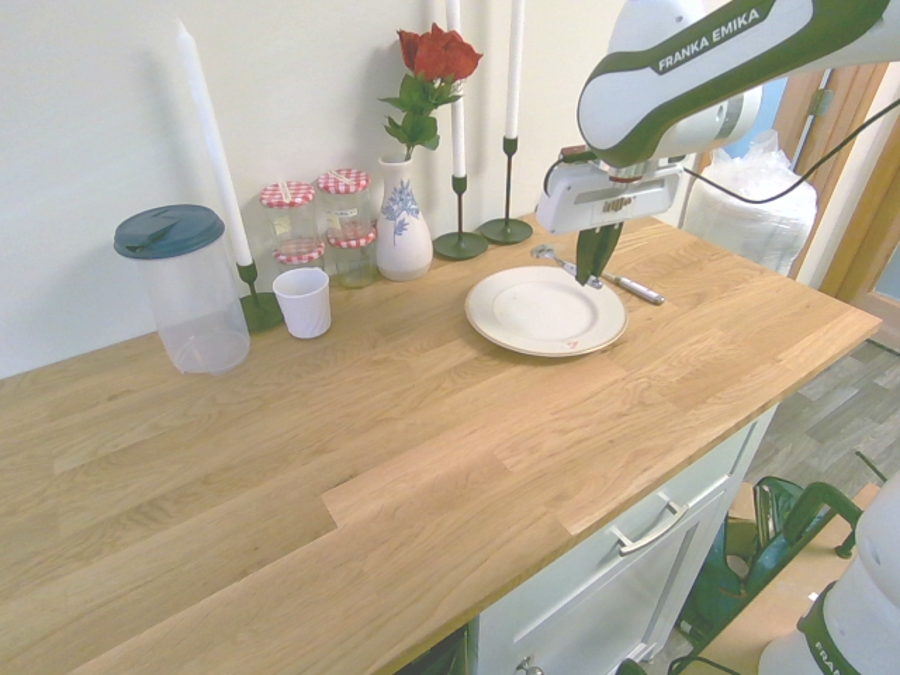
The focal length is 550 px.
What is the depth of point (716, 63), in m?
0.404
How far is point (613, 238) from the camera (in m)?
0.731
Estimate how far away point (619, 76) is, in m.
0.470
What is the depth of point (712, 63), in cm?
40.6
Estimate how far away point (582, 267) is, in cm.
75.8
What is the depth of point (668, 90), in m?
0.439
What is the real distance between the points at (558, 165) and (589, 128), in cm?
12.2
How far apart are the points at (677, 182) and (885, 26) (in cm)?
36.5
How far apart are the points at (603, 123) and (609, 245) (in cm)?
26.7
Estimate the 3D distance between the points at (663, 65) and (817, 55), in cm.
10.9
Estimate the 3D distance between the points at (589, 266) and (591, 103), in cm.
28.2
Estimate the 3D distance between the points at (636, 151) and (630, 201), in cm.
21.3
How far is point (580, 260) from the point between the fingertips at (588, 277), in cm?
3.2
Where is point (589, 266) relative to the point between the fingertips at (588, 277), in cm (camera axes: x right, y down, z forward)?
-0.6, -1.2, -3.0
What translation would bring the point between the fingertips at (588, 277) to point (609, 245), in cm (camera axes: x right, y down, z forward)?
1.8, -3.9, -4.0
